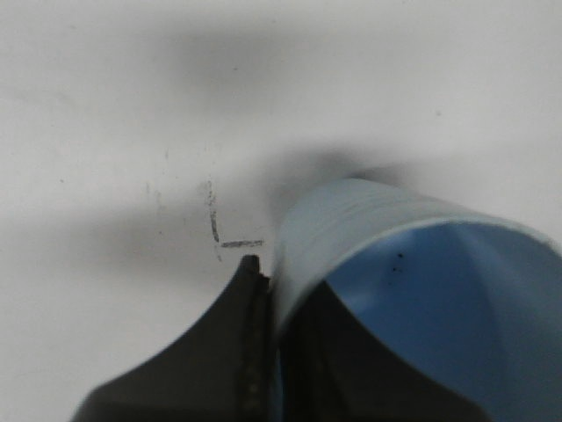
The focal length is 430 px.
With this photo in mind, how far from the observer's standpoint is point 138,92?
0.513 ft

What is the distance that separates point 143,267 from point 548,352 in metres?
0.143

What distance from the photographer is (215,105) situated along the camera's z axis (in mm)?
161

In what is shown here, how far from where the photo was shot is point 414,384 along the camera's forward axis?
6.7cm

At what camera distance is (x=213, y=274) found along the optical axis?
0.577 feet

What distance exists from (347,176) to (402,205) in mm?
24

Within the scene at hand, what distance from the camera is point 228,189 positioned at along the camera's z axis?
16.9 cm

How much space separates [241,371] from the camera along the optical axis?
67 millimetres

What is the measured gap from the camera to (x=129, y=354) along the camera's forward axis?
0.588 ft

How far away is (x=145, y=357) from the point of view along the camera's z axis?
181 mm

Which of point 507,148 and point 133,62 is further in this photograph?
point 507,148

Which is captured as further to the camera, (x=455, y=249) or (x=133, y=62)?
(x=455, y=249)

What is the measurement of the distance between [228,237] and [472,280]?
9.6cm

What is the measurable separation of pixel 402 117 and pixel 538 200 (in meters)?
0.072

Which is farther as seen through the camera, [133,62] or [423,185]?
[423,185]

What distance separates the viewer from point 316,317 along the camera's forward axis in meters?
0.089

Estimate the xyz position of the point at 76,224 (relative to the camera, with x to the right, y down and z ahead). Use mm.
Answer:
(-78, 13, 164)

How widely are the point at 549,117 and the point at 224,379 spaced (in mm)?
173

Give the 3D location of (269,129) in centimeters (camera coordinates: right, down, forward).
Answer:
(-0.5, -2.4, 16.5)

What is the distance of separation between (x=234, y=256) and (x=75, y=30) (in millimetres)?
100

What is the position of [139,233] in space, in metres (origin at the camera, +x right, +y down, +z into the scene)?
(-0.055, 0.016, 0.168)
